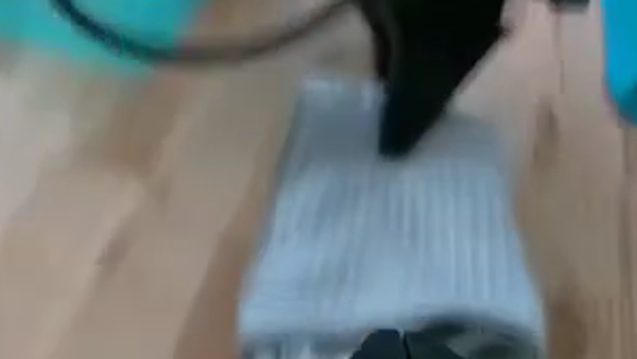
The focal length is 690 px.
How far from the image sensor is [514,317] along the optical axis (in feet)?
0.796

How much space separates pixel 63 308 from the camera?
27.6 cm

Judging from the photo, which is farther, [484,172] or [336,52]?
[336,52]

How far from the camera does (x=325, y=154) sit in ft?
1.042

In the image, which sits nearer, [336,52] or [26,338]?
[26,338]

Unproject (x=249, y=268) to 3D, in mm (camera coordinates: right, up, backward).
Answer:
(-29, -38, -296)

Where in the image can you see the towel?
[398, 251]

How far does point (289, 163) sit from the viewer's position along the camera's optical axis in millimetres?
326

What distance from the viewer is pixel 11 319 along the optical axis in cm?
27.1

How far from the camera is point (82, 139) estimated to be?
1.103 ft

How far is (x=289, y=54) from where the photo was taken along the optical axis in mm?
392

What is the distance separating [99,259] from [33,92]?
11.0 cm

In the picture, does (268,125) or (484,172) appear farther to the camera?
(268,125)

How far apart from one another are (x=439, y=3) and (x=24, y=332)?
20.7 cm

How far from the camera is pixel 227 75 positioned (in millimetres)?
376

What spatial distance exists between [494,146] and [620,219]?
7.2 cm

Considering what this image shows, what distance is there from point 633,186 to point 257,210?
7.47 inches

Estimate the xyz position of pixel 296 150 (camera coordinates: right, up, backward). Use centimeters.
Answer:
(-1.0, 1.3, -33.1)
